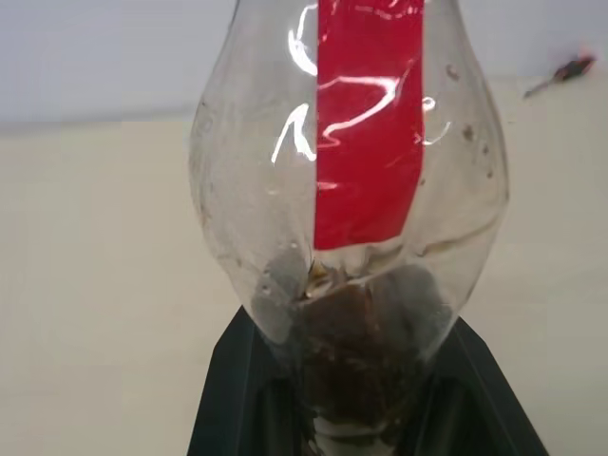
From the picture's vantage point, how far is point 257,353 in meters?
0.066

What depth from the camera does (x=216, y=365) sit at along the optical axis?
0.068 metres

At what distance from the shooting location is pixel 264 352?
0.215 feet

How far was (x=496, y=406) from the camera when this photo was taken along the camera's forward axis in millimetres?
61

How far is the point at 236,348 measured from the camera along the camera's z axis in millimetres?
68

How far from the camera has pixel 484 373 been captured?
6.6cm
